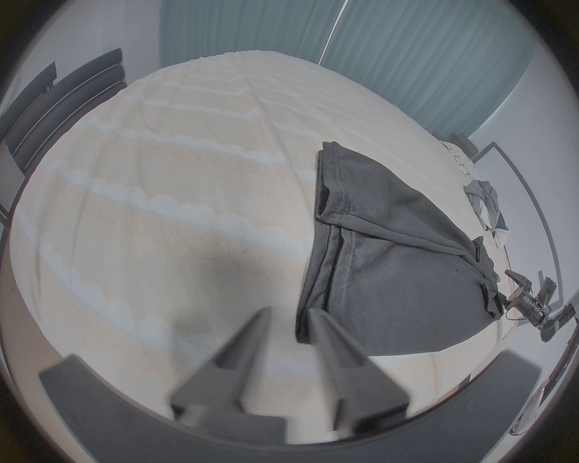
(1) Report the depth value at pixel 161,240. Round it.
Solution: 8cm
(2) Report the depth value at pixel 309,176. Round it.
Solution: 15cm
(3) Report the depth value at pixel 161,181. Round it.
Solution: 10cm
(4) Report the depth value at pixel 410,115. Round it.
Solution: 101cm
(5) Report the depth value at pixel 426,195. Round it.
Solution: 23cm
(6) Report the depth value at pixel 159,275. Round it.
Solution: 7cm
